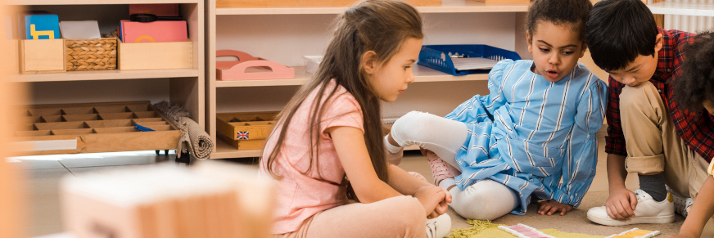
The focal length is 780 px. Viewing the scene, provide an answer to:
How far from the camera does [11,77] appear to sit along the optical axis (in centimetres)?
21

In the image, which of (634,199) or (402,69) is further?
(634,199)

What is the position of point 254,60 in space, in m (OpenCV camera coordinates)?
(-0.30, -0.17, 2.31)

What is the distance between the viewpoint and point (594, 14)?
1.51 meters

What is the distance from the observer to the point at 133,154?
2.37 meters

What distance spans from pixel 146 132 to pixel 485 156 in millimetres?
921

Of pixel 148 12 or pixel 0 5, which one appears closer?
pixel 0 5

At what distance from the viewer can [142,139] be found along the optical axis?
209 cm

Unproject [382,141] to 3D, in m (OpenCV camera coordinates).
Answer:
(0.04, 0.04, 1.33)

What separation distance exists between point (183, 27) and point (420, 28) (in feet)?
3.53

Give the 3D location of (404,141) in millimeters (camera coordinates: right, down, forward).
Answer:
(110, 51, 1774)

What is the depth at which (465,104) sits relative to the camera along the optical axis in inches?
77.7

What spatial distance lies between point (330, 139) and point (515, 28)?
1593mm

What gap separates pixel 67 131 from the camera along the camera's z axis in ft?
6.86

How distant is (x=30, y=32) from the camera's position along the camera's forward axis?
6.80ft

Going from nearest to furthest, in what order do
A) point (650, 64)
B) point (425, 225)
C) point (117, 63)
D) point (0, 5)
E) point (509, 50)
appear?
point (0, 5), point (425, 225), point (650, 64), point (117, 63), point (509, 50)

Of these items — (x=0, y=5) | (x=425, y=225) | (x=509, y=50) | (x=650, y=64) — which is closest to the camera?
(x=0, y=5)

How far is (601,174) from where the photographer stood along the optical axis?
6.85ft

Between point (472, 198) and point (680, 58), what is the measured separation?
51 centimetres

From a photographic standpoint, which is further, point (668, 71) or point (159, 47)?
point (159, 47)

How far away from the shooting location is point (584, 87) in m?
1.65

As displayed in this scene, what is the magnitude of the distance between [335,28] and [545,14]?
49cm

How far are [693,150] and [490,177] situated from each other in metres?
0.43
